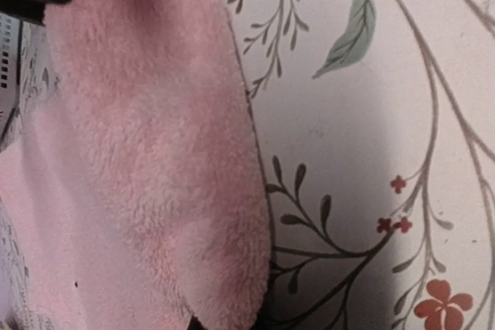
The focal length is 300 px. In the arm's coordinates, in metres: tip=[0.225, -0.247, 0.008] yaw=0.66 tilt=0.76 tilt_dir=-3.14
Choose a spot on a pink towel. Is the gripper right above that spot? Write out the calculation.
Pink towel: at (129, 185)
Going straight down, the gripper lands at: (238, 305)
Gap right in the picture ≈ -0.013 m
Gap up in the picture ≈ 0.045 m
Picture right, in the arm's axes = (cos(yaw), sin(yaw)) = (cos(0.66), sin(0.66)) = (0.790, 0.613)
Picture up, in the arm's axes = (-sin(yaw), cos(yaw)) = (-0.613, 0.790)
Move = gap right × picture right + gap up × picture up = -0.013 × (0.790, 0.613) + 0.045 × (-0.613, 0.790) = (-0.038, 0.028) m
Goal = tip + move = (0.225, -0.247) + (-0.038, 0.028) = (0.187, -0.219) m
Distance to move = √((-0.038)² + 0.028²) = 0.047 m
Lined up (within 0.02 m)? 0.047 ≥ 0.02, so no
